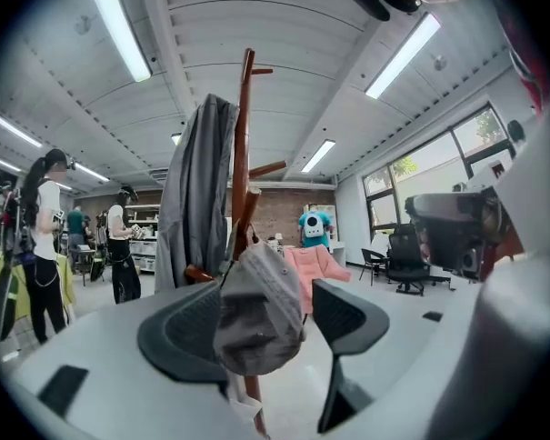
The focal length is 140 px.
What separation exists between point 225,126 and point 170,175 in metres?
0.161

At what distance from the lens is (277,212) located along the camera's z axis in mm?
4032

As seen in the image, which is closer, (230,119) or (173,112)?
(230,119)

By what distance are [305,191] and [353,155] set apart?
5.798ft

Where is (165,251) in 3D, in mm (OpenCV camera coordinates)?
(-183, 54, 191)

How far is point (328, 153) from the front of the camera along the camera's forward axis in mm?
3027

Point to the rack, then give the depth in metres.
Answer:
[245, 150], 0.261 metres

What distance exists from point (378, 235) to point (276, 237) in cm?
252.3

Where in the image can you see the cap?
[256, 308]

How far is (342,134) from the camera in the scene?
2310 mm

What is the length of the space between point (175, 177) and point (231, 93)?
2.038 m

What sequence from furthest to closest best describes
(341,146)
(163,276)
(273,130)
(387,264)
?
(341,146)
(273,130)
(387,264)
(163,276)

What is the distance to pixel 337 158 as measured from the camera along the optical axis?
128.17 inches

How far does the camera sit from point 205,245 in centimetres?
24.8

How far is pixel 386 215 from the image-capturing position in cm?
305.9

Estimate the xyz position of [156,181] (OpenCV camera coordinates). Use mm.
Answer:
(-3240, -1056, 2969)

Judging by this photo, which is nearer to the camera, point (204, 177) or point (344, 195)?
point (204, 177)

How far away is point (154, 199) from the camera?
326.9 cm

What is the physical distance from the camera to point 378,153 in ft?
8.643
